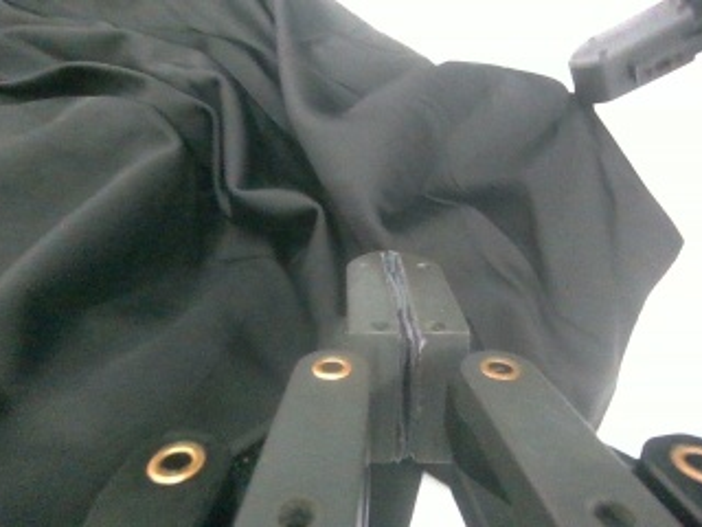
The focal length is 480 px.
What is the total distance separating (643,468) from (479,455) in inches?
0.76

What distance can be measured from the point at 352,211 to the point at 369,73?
0.075m

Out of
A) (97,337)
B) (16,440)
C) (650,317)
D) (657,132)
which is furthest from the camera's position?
(657,132)

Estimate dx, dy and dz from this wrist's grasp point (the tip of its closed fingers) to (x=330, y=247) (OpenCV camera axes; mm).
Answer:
(-14, -13, 41)

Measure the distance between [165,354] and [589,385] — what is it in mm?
124

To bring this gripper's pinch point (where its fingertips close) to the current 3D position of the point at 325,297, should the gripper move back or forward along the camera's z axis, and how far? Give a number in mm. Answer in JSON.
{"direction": "forward", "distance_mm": 30}

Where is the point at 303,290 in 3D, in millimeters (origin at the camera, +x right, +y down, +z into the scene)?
(-15, 9, 149)

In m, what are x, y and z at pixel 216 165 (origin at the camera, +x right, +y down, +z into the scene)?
(-0.048, -0.035, 0.167)

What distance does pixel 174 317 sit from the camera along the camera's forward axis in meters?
0.136

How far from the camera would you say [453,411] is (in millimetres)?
74

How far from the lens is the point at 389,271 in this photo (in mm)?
109

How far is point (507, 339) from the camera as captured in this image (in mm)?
144

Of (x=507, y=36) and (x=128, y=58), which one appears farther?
(x=507, y=36)

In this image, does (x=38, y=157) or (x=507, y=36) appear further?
(x=507, y=36)

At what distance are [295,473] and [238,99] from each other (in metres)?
0.161

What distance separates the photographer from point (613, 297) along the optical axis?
0.550 feet

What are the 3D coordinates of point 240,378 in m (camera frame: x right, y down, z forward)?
(-0.029, 0.030, 0.124)

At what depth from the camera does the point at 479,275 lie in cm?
16.0

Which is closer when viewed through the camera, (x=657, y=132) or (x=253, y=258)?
(x=253, y=258)

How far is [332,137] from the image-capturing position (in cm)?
17.1

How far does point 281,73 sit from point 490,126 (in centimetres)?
8.6

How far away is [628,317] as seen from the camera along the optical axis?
0.168 m

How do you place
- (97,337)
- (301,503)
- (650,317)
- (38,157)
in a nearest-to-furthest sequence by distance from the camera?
(301,503)
(97,337)
(38,157)
(650,317)

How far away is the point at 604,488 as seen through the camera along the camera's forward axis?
5.0 centimetres

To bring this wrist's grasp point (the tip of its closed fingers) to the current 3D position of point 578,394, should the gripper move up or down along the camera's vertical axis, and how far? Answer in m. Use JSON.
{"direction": "down", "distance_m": 0.031}

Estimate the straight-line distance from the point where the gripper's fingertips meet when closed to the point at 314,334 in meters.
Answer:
0.031

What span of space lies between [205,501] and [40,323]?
3.54 inches
